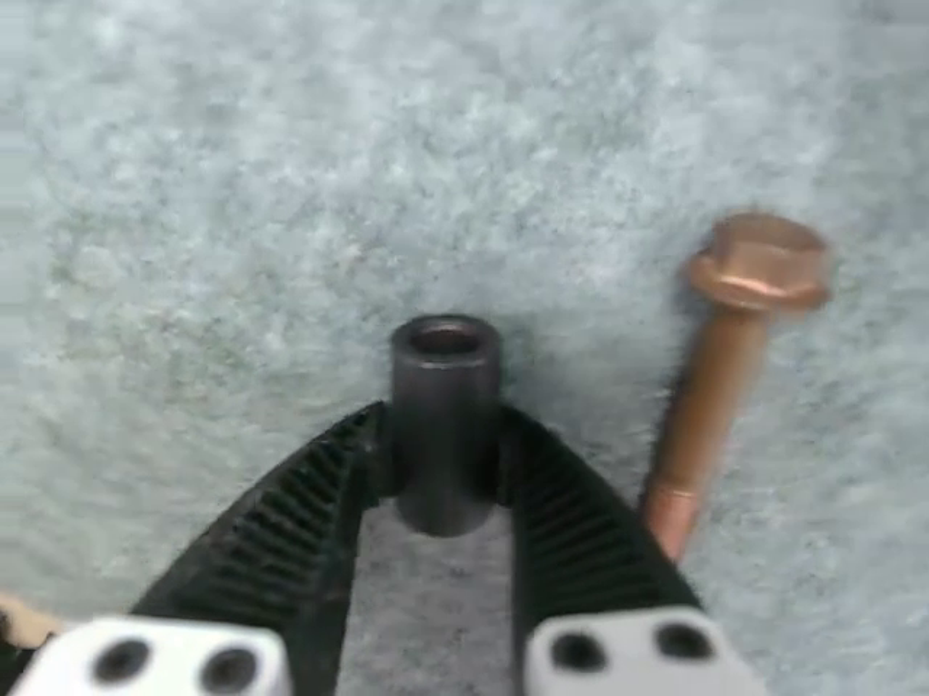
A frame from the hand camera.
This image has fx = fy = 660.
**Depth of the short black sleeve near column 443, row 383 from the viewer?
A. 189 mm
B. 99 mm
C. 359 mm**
B.

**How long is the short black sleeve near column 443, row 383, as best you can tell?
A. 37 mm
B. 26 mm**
A.

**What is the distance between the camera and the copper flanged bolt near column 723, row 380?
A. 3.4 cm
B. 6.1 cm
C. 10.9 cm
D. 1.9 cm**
C.

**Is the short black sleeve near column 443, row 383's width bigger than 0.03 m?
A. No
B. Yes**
A.

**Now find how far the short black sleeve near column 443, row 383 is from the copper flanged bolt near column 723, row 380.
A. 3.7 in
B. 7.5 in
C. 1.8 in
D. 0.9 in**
C.

